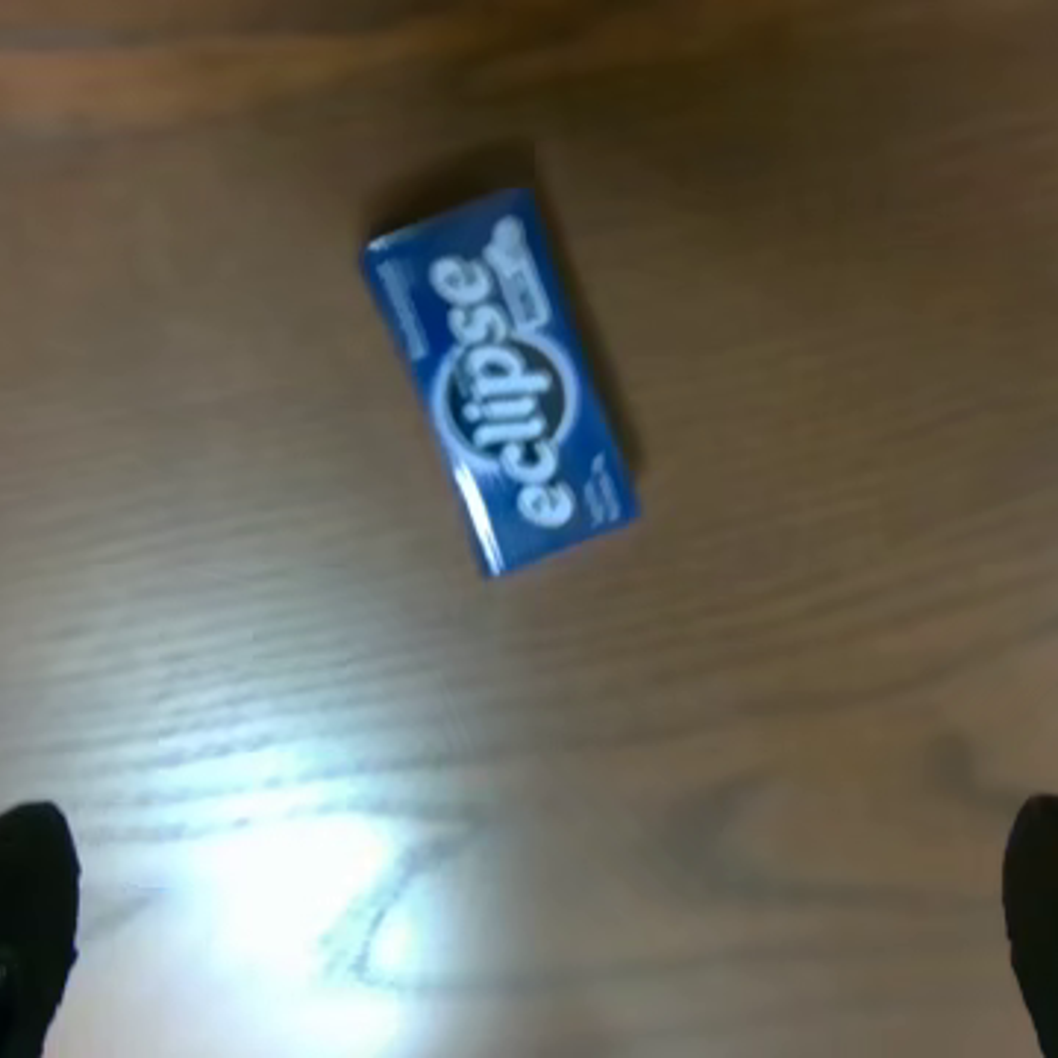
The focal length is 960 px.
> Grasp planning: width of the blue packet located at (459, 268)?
3.5 cm, roughly.
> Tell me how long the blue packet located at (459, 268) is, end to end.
Estimated 7.5 cm.
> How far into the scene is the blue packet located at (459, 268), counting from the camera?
Estimated at 19.9 cm.
